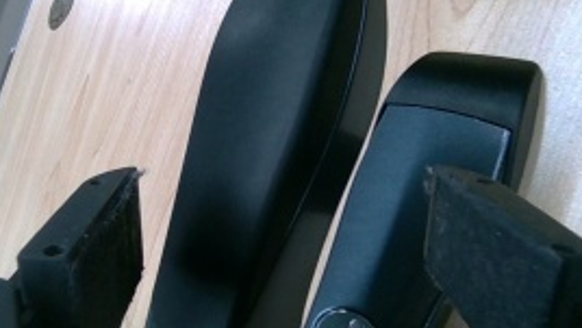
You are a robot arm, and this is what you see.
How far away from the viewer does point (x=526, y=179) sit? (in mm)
158 mm.

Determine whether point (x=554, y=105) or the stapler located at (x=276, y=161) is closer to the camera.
The stapler located at (x=276, y=161).

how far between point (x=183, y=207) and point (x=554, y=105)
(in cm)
12.4 cm.

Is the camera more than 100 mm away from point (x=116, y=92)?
Yes.

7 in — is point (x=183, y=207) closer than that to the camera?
Yes.

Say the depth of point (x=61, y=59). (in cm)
39.3 cm.

